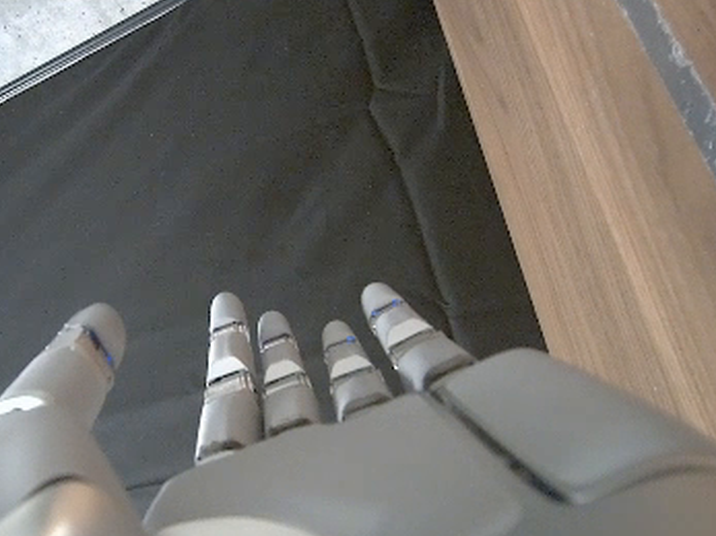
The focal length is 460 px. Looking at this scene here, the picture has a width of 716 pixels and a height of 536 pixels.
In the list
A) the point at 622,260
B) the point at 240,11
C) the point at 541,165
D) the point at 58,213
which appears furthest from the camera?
the point at 240,11

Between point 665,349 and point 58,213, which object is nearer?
point 665,349

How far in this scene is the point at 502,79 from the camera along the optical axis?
49.1 cm

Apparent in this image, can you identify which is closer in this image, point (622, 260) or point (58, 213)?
point (622, 260)

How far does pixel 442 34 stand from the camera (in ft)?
2.203

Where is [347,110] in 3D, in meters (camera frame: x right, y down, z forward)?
(-0.021, -0.187, 0.641)

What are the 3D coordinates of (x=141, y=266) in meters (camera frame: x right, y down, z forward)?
(-0.291, -0.004, 0.573)

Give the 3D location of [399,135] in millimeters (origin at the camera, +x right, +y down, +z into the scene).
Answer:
(41, -146, 611)

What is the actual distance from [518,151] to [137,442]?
467mm

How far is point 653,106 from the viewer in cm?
29.7

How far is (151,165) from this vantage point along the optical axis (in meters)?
0.655

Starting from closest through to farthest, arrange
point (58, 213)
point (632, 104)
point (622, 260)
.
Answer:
point (632, 104) < point (622, 260) < point (58, 213)

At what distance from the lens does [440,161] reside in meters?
0.587

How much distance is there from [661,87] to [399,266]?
0.274 metres

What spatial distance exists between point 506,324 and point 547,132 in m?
0.163

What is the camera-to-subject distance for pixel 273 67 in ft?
2.301

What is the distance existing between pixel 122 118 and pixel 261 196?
32.1 cm

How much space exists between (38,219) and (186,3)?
17.49 inches

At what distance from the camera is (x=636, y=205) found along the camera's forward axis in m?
0.323

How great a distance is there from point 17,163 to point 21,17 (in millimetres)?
305

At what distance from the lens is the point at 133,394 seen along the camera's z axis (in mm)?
488

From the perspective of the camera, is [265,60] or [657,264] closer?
[657,264]

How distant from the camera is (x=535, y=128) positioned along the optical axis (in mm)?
439
